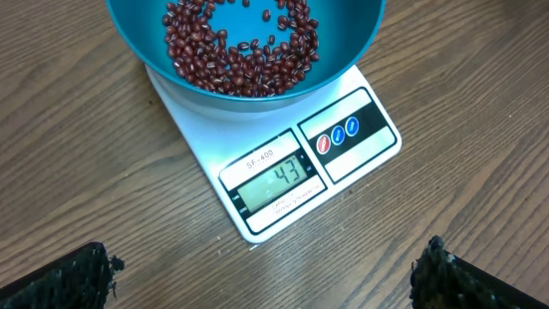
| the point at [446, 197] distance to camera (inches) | 10.9 |
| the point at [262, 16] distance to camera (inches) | 9.9 |
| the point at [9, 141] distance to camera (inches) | 9.7 |
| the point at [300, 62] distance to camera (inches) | 9.5 |
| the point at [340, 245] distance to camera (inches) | 10.1 |
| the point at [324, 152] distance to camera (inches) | 10.0 |
